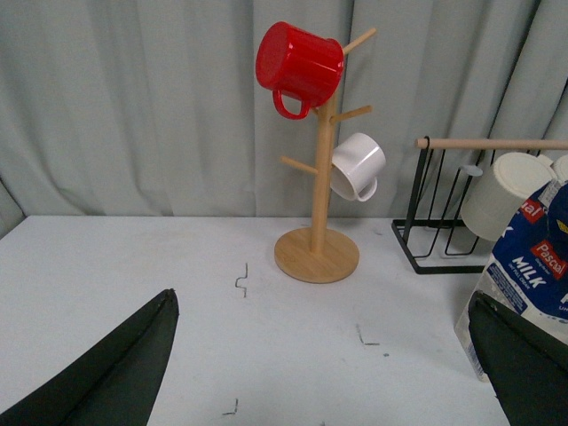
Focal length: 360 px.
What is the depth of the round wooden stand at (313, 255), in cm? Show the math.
Real size ≈ 12.5 cm
Endpoints: (274, 255), (358, 255)
Size in pixels = 358 − 274 = 84 px
Depth = focal length × real size / size in pixels = 360 × 12.5 / 84 = 53.6 cm
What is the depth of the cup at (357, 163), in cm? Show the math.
Real size ≈ 9.3 cm
Endpoints: (345, 199), (367, 135)
Size in pixels = √((367 − 345)² + (199 − 135)²) = 68 px
Depth = focal length × real size / size in pixels = 360 × 9.3 / 68 = 49.2 cm
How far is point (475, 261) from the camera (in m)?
0.536
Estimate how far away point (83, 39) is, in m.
0.444
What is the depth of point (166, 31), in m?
0.437
